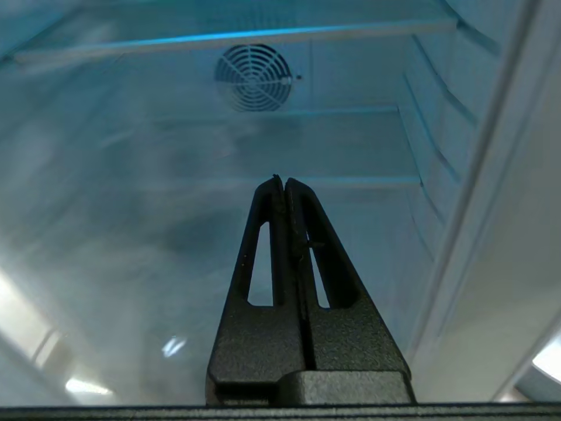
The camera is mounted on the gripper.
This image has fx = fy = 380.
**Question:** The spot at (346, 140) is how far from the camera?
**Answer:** 39.5 cm

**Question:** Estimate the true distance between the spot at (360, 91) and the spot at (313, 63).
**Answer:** 5.8 cm

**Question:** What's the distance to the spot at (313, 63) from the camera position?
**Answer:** 39.1 cm

